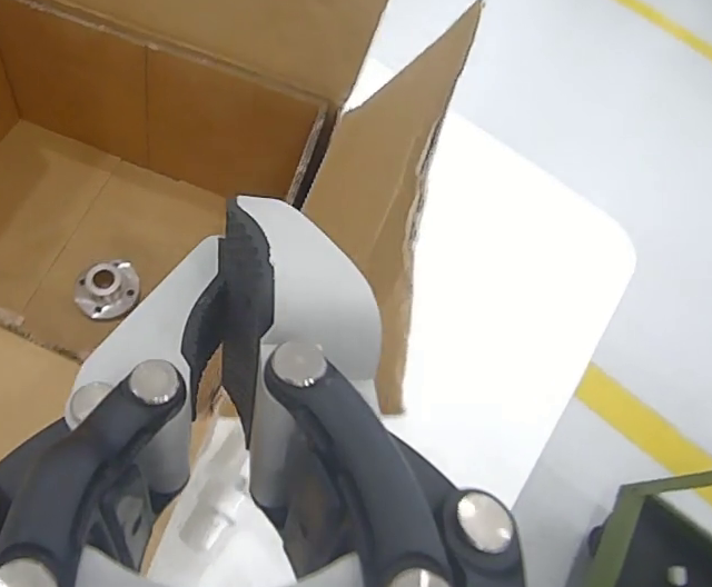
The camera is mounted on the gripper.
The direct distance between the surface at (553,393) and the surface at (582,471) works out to 78.3 centimetres.
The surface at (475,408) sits 49.2 centimetres from the camera.
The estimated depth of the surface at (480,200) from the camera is 58.7 centimetres.
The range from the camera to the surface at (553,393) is 52.2 centimetres.
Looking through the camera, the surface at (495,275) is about 55.3 centimetres away.
